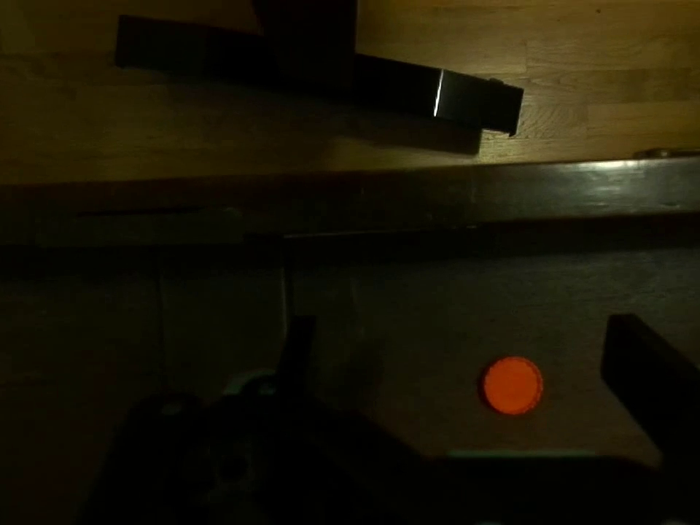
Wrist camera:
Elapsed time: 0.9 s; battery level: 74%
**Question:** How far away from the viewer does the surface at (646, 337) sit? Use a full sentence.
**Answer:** The surface at (646, 337) appears at a camera distance of 13.8 centimetres.

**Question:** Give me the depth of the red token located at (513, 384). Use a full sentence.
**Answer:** The distance from the camera to the red token located at (513, 384) is 29.4 centimetres.

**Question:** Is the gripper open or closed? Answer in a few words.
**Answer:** It is open.

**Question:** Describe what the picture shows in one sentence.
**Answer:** A dim view from a gripper shows a round orange object on a dark surface, with a wooden floor and a long black object beyond the surface's edge.

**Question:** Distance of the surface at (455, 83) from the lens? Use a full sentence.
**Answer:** The surface at (455, 83) lies at roughly 80.8 centimetres from the camera.

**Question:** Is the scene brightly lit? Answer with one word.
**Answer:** No

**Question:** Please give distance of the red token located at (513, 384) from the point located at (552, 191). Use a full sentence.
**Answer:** distance from the red token located at (513, 384) to the point located at (552, 191) is roughly 13.6 centimetres

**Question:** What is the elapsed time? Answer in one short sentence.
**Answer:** The elapsed time is 0.9 s.

